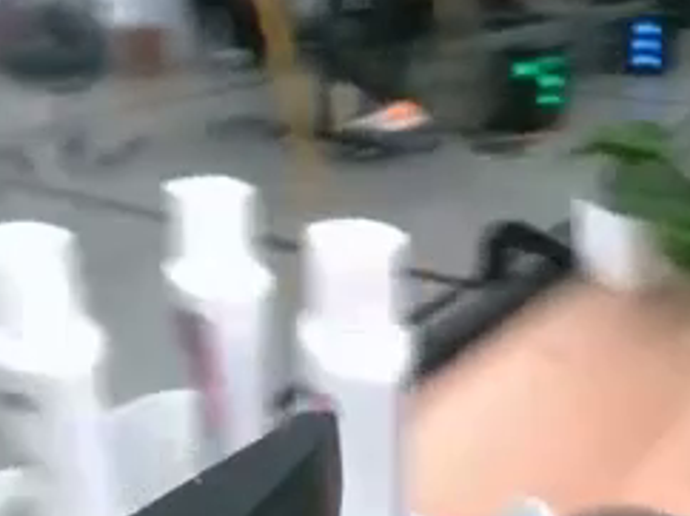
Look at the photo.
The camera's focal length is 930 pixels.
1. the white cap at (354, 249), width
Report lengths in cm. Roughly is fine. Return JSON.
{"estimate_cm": 3}
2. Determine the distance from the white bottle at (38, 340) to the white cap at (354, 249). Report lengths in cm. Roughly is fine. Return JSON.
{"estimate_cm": 10}
